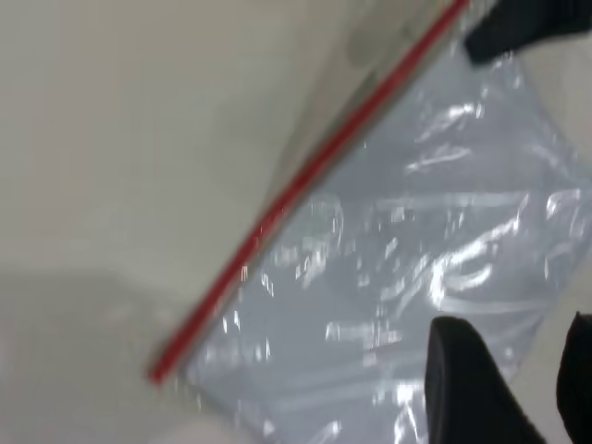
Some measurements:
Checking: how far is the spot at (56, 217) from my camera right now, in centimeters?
35.1cm.

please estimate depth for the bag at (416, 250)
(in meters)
0.425m.

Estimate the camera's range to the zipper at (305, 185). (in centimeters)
39.0cm.

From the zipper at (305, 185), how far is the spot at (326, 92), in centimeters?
6.4cm.

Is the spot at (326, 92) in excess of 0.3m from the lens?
Yes.

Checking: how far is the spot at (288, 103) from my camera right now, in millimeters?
377mm.

